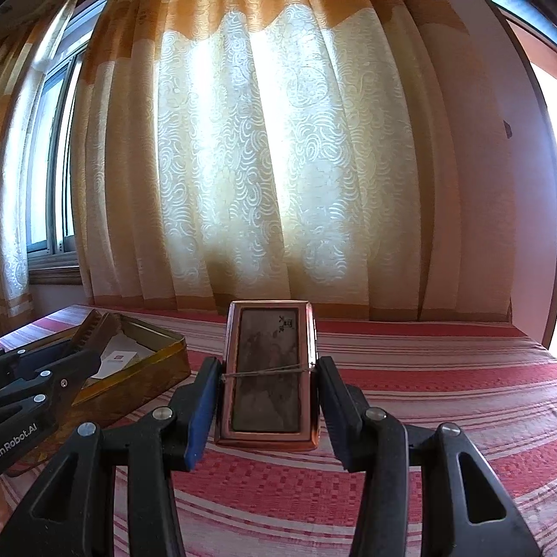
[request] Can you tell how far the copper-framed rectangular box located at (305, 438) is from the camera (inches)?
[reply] 3.6 in
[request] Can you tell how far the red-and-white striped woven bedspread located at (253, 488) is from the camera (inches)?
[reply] 6.4 in
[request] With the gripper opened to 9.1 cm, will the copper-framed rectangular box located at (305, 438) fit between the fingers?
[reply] yep
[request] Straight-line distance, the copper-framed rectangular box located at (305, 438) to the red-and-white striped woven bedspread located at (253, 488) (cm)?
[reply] 11.9 cm
